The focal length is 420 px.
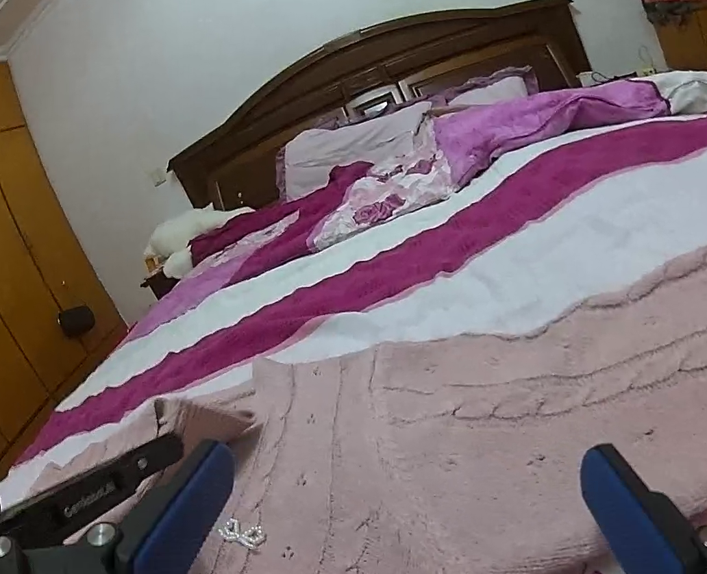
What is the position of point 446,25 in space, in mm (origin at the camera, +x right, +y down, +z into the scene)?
(380, -1208, 1619)

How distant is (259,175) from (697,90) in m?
1.775

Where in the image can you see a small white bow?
(242, 533)

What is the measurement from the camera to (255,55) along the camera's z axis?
1815 mm

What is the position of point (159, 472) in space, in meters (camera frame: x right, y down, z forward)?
(-0.120, 0.107, 0.216)

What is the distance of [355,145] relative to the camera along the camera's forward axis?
1683 millimetres

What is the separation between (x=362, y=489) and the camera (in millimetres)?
194

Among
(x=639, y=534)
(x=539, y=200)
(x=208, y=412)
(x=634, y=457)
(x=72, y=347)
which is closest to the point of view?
(x=639, y=534)

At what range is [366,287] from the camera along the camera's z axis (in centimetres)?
45.1

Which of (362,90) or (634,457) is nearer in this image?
(634,457)

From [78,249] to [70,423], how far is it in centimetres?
217.2

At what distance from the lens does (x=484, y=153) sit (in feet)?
2.020

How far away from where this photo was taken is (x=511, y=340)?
0.770ft

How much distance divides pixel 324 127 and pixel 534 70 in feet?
3.187

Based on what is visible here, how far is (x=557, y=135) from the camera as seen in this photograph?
0.558 metres

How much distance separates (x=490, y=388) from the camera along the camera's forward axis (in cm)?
20.9

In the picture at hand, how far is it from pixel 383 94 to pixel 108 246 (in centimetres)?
185.8

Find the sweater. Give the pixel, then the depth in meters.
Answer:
(457, 472), 0.171 meters

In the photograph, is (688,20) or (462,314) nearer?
(462,314)
